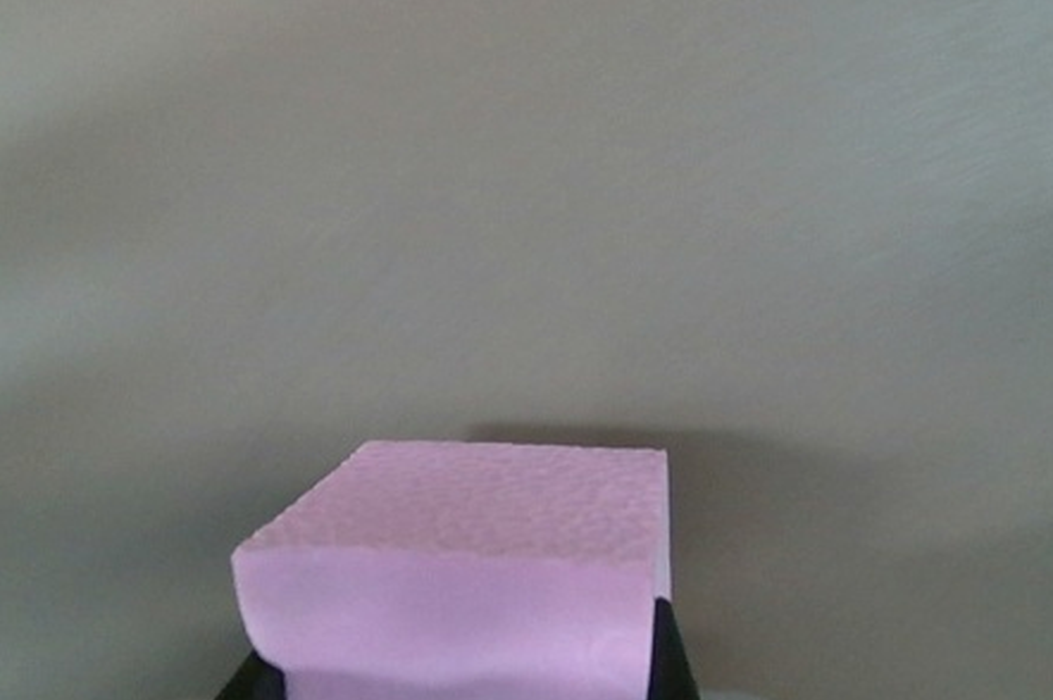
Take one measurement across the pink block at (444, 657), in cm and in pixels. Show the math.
True span ≈ 5.1 cm
Edges: (265, 657), (649, 657)
Span in the image = 649 - 265 = 384 px
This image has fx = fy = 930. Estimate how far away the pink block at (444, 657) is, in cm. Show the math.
Distance = focal length × true span / span in the image = 930 × 5.1 / 384 = 12.4 cm
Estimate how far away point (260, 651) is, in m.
0.123
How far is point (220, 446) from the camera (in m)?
0.218
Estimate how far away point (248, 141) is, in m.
0.215
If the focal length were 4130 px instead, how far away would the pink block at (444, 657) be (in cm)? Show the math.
Distance = focal length × true span / span in the image = 4130 × 5.1 / 384 = 54.9 cm
